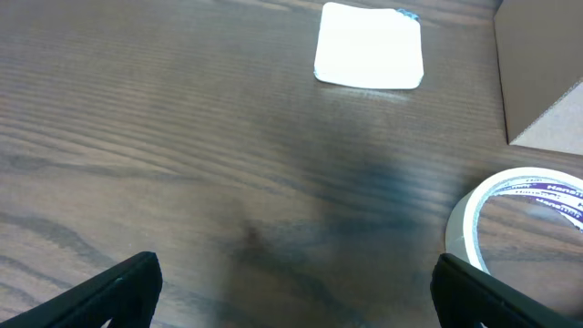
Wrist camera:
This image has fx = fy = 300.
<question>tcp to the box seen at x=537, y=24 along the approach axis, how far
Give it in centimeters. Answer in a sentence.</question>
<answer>Along the gripper's pointing direction, the box seen at x=537, y=24 lies ahead of the fingertips by 14.3 centimeters.</answer>
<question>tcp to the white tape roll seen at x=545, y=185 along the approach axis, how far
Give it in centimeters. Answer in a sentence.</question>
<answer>Along the gripper's pointing direction, the white tape roll seen at x=545, y=185 lies ahead of the fingertips by 7.3 centimeters.</answer>
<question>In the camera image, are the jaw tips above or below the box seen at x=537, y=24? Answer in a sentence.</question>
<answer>The jaw tips appear below the box seen at x=537, y=24 in the camera image.</answer>
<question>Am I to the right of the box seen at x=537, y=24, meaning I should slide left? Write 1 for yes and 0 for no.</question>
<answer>0</answer>
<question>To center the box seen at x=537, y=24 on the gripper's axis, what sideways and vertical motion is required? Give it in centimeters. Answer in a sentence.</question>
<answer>The alignment correction needed for the box seen at x=537, y=24 in the gripper's frame is 16.0 centimeters to the right and 7.0 centimeters up.</answer>
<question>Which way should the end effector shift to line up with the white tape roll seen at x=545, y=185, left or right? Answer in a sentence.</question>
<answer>To reach the white tape roll seen at x=545, y=185, the hand has to go right.</answer>
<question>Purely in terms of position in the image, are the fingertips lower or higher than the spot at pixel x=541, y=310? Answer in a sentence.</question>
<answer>The fingertips are higher in the image.</answer>
